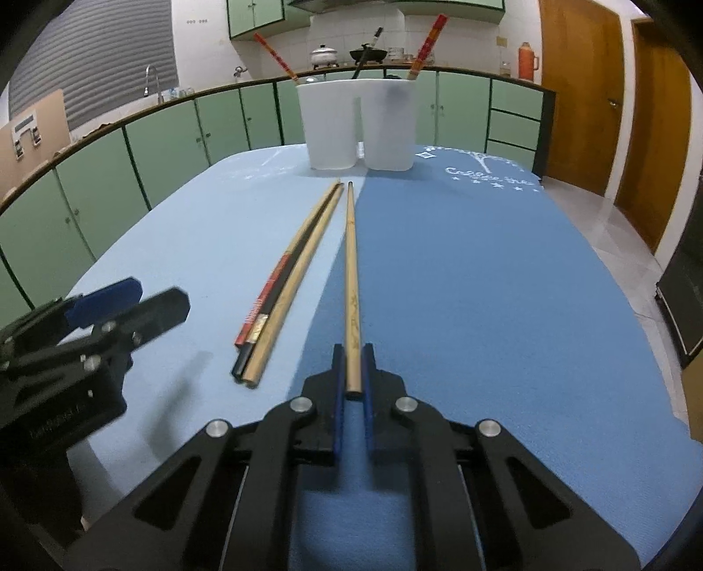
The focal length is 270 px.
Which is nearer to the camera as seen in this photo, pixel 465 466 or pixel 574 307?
pixel 465 466

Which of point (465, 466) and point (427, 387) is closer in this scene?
point (465, 466)

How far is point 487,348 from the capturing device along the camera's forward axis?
0.416 ft

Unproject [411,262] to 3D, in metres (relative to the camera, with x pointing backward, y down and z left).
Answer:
(-0.181, -0.017, -0.040)

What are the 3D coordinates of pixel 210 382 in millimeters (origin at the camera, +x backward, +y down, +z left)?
(-120, 49, 74)

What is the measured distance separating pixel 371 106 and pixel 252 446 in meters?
0.337

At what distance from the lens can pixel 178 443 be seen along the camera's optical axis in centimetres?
9.3

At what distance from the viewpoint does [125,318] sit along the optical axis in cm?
8.0

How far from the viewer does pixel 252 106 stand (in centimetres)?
159.5

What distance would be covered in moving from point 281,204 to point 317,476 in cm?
24.5

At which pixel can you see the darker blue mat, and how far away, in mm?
(483,286), 160 mm

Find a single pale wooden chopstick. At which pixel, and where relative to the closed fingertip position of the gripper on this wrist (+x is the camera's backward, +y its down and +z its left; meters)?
(351, 263), offset (-0.045, -0.052, 0.002)

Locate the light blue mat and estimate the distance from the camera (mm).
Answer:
[197,245], 221 mm

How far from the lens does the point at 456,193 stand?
26.6 cm

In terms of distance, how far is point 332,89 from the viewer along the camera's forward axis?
10.09 inches

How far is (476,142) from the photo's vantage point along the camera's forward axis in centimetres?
154.6

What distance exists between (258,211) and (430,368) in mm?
223

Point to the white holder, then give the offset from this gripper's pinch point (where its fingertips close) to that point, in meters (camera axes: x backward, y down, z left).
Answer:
[356, 128], offset (-0.172, -0.239, -0.004)

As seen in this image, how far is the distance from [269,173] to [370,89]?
0.600ft

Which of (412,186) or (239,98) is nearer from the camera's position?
(412,186)

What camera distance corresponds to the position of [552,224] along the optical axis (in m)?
0.220
